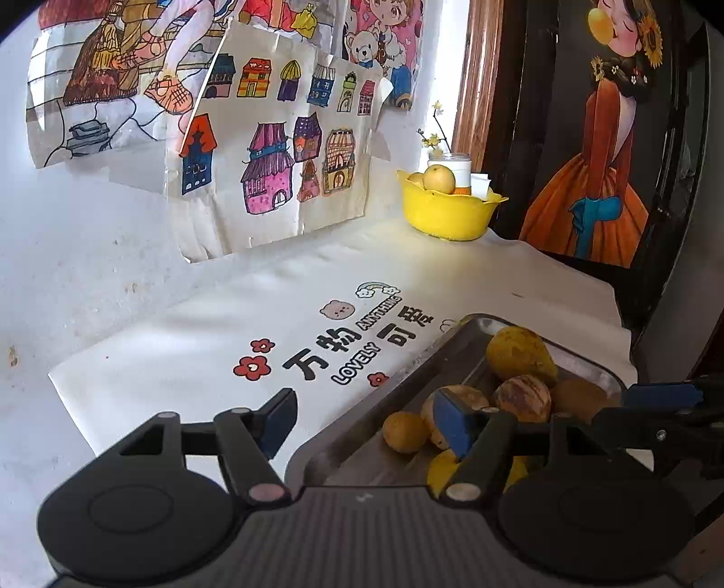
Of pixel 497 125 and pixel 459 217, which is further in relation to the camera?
pixel 497 125

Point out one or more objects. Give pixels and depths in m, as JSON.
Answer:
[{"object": "white printed mat", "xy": [204, 353], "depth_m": 0.273}]

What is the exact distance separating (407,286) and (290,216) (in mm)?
180

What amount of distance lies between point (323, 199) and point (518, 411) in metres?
0.39

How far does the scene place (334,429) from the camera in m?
0.21

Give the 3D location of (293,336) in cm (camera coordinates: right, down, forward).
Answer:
(-6.7, 2.2, 31.4)

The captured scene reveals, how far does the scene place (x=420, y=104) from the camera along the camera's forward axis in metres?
0.60

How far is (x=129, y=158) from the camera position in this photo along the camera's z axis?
222 mm

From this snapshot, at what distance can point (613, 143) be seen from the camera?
0.76m

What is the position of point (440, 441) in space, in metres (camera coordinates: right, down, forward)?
(0.051, 0.085, 0.207)

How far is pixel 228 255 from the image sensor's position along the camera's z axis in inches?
14.55

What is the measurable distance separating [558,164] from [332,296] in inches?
33.72

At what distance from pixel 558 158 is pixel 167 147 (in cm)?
98.3

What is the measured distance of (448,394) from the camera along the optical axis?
0.13m

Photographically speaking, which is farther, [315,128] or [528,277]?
[528,277]

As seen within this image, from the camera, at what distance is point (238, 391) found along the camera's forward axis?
245 mm

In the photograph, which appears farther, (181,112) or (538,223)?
(538,223)

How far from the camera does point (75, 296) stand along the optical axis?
0.22 m
